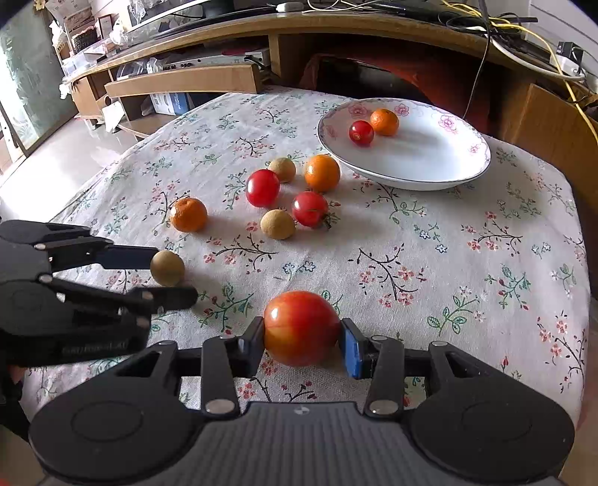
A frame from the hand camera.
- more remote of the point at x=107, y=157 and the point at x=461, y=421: the point at x=107, y=157
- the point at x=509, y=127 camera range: 32.3 cm
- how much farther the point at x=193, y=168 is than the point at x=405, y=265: 9.6 cm
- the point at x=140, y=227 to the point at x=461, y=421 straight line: 28.3 cm
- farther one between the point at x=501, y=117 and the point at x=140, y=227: the point at x=501, y=117
